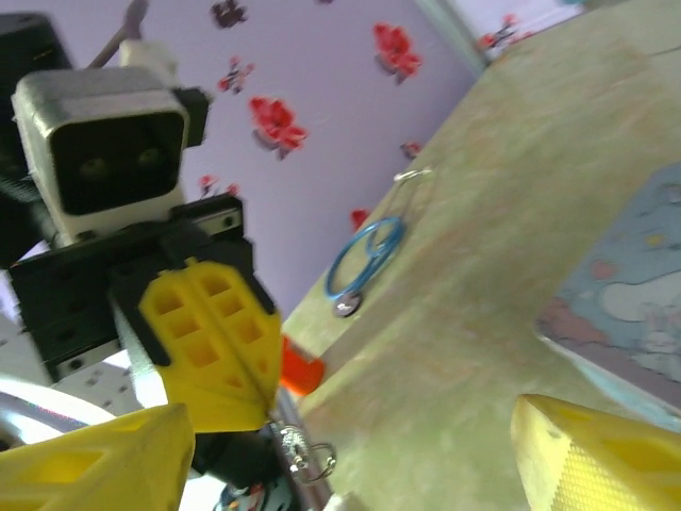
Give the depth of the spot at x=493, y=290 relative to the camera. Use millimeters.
392

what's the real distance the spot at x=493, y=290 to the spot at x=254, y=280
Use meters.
0.285

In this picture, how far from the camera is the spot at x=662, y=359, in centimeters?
17.7

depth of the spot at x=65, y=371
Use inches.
7.0

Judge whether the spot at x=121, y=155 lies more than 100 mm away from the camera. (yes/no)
yes

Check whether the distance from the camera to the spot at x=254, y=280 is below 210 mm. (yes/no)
yes

